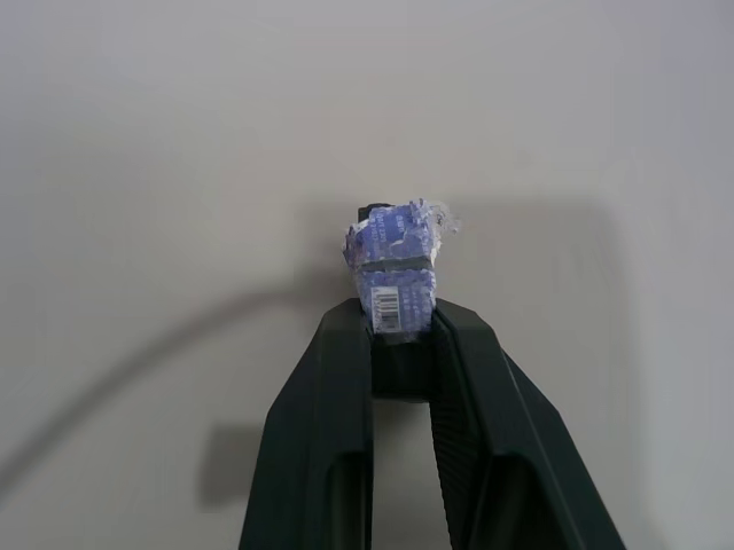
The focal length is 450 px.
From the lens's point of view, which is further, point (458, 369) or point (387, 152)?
point (387, 152)

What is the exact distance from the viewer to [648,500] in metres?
0.098

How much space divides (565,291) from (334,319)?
62 mm

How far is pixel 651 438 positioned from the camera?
0.103 metres

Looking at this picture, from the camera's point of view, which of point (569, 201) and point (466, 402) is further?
point (569, 201)

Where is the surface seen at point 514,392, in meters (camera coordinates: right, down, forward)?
(0.022, 0.017, 0.066)

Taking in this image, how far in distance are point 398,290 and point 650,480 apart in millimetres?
74

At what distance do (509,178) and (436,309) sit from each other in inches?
1.98

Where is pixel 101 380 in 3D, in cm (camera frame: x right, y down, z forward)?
(-5.7, 2.3, 9.7)

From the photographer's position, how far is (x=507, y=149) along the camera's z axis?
0.120 meters

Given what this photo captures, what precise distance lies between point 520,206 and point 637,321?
4.1 centimetres

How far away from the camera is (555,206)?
0.384ft

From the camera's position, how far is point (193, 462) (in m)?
0.093

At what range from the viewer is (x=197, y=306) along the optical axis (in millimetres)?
103

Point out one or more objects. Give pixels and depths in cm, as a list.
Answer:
- small blue-wrapped stub [396,269]: 8.8 cm

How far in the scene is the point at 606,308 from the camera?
0.111 meters

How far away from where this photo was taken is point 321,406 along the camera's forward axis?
6.4cm

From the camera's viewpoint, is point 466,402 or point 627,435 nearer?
point 466,402
